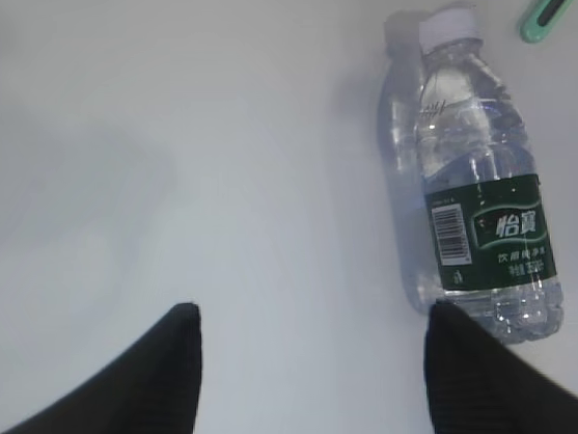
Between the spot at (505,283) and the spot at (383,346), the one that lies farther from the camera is the spot at (383,346).
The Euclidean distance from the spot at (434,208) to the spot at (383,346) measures 0.093m.
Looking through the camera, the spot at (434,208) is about 0.275m away.
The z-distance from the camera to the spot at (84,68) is 0.320m.
